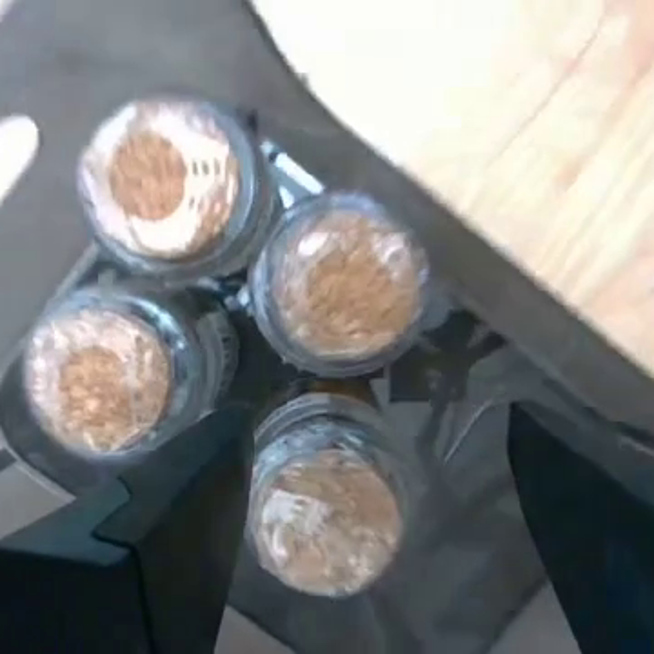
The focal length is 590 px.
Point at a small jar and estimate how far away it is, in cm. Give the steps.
Location: (177, 189)
Edge pixels: (146, 99), (205, 276)
Size in the image = √((205 − 146)² + (276 − 99)²) = 187 px
Actual size ≈ 3.4 cm
Distance from the camera = focal length × actual size / size in the image = 590 × 3.4 / 187 = 10.7 cm
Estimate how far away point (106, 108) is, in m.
0.170
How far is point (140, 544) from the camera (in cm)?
6.1
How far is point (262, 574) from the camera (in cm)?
18.6
